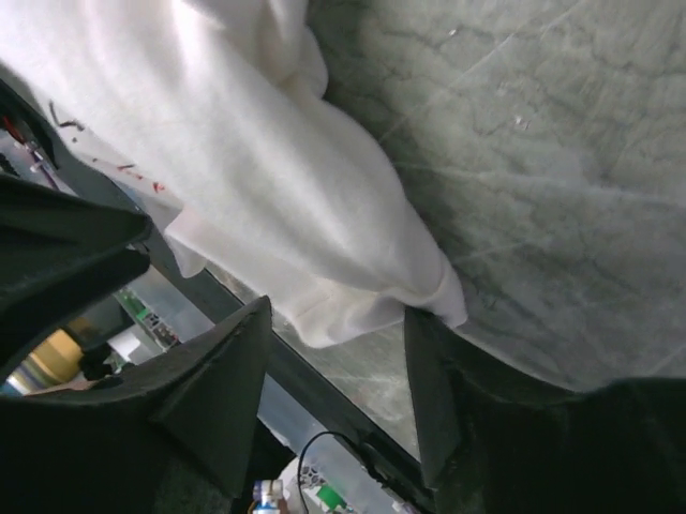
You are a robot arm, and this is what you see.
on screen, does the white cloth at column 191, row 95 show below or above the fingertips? above
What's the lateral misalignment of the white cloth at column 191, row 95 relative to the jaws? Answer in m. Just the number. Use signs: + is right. -0.028
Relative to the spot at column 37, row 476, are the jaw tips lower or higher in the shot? higher
